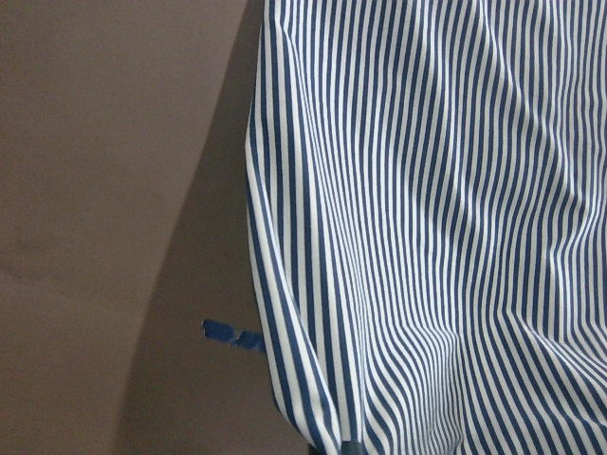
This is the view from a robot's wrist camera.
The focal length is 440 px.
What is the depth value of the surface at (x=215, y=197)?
Close to 24.5 cm.
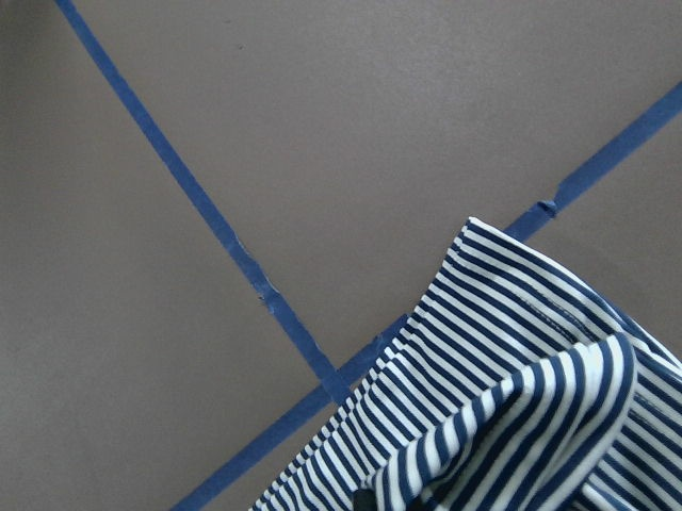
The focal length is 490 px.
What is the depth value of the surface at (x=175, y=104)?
Close to 30.0 cm.
